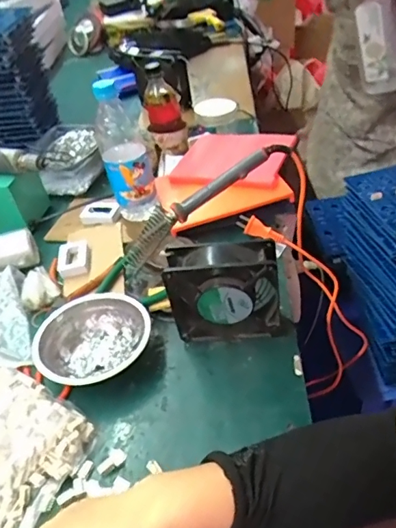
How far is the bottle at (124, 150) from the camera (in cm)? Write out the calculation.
Opposite edges: (102, 79), (143, 221)
True size ~ 22.1 cm
Apparent size = sqrt((143 - 102)**2 + (221 - 79)**2) = 148 px
Focal length ~ 470 px
Distance = focal length * true size / apparent size = 470 * 22.1 / 148 = 70.2 cm
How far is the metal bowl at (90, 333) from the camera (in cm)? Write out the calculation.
Opposite edges: (32, 339), (148, 339)
True size ~ 13.4 cm
Apparent size = 148 - 32 = 116 px
Distance = focal length * true size / apparent size = 470 * 13.4 / 116 = 54.3 cm
